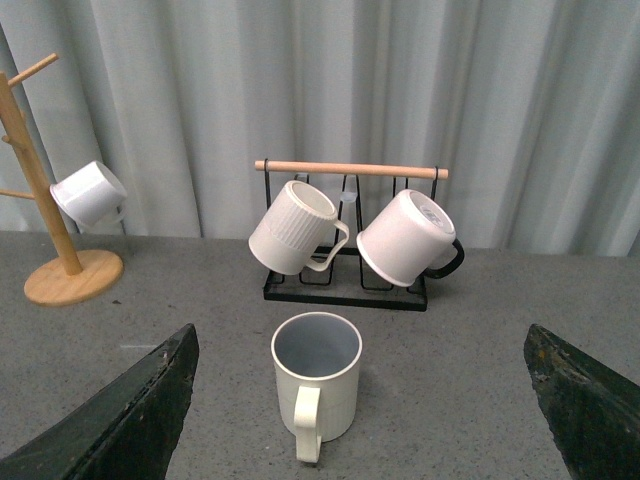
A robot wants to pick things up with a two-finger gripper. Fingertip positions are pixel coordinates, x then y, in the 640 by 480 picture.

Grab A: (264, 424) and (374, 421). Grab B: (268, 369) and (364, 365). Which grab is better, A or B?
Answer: B

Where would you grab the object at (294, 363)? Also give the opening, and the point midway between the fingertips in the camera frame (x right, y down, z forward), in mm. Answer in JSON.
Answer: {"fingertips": [[268, 372], [365, 370]], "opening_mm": 90, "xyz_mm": [-3, 117, 368]}

